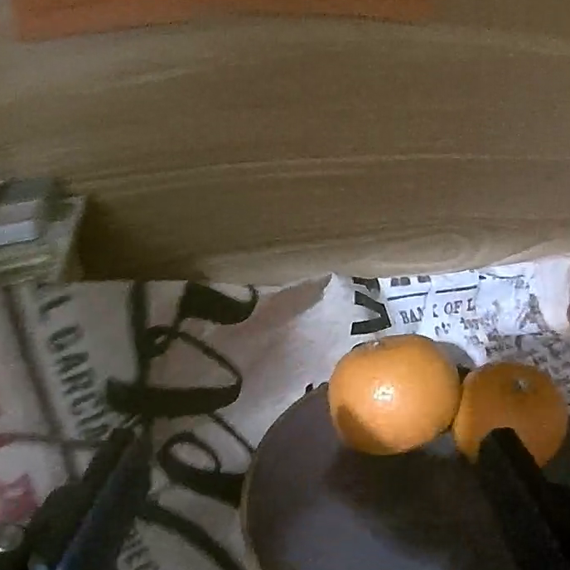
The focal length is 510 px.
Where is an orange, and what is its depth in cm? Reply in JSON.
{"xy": [394, 392], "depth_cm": 23.0}
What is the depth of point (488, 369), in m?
0.26
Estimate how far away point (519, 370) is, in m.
0.25
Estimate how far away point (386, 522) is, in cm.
23.1
